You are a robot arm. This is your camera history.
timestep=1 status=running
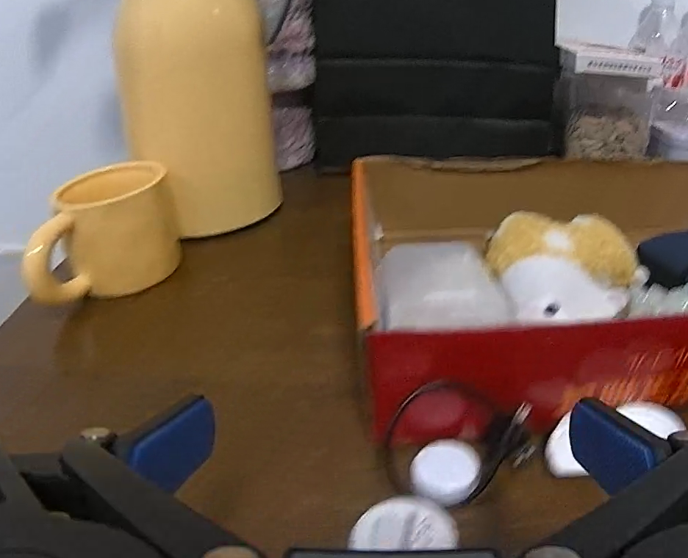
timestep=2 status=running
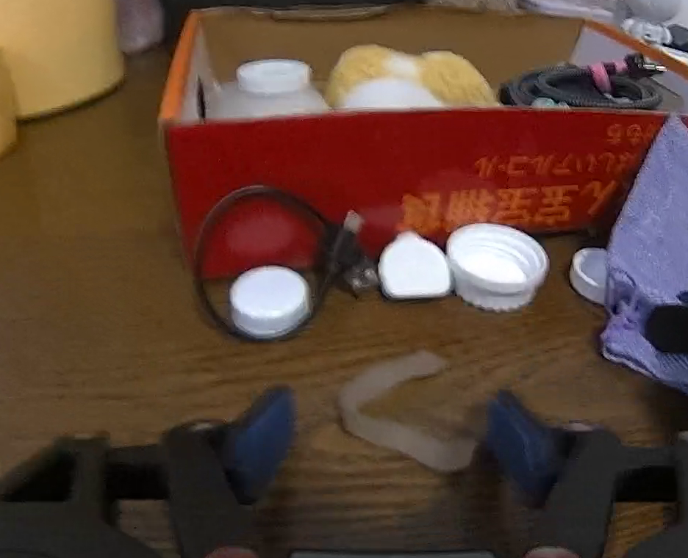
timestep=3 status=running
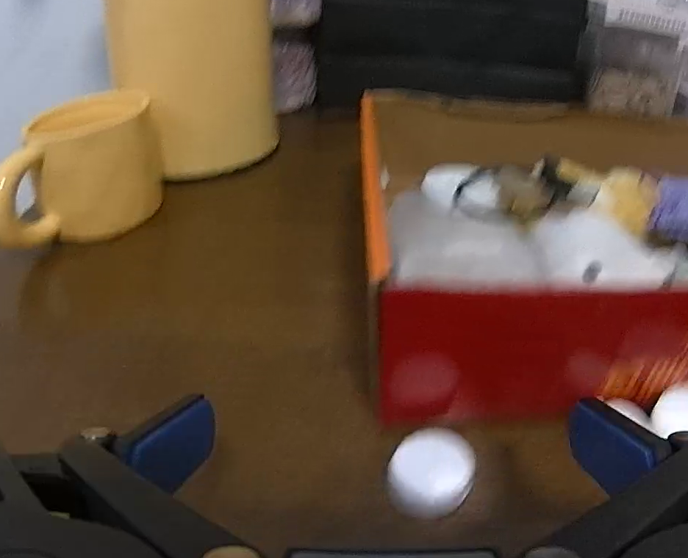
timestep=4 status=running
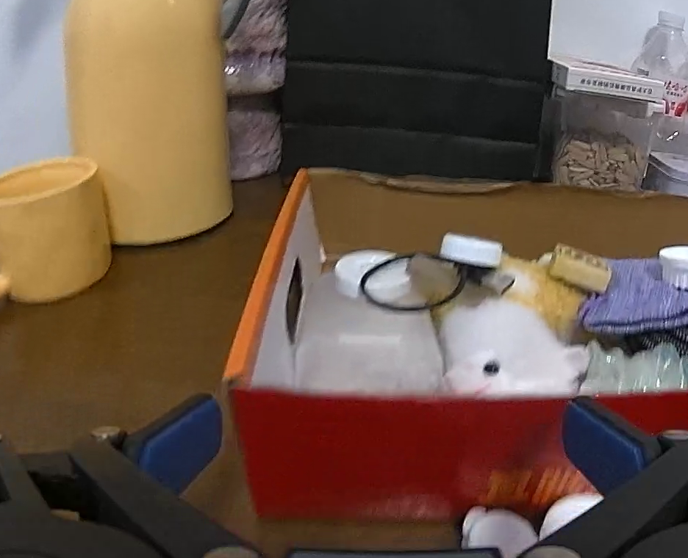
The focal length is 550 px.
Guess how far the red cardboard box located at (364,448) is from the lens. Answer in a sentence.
The camera sees the red cardboard box located at (364,448) at a depth of 0.177 metres.
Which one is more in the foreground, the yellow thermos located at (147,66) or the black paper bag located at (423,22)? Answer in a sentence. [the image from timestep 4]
Out of the yellow thermos located at (147,66) and the black paper bag located at (423,22), closest to the camera is the yellow thermos.
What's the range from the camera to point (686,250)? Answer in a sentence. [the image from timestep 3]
The estimated depth of point (686,250) from the camera is 0.247 metres.
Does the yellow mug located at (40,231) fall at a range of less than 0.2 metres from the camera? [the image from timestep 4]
no
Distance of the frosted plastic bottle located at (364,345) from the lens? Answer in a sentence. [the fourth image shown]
From the lens, the frosted plastic bottle located at (364,345) is about 0.236 metres away.
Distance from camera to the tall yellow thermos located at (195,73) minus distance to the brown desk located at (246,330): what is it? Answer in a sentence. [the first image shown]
Compared with the brown desk located at (246,330), the tall yellow thermos located at (195,73) is farther from the lens by 0.065 metres.
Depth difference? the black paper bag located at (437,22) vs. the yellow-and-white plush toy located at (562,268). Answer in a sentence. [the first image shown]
The depth offset of the black paper bag located at (437,22) relative to the yellow-and-white plush toy located at (562,268) is 0.224 metres.
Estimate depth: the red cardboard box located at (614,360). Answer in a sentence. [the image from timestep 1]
The red cardboard box located at (614,360) sits 0.223 metres from the camera.
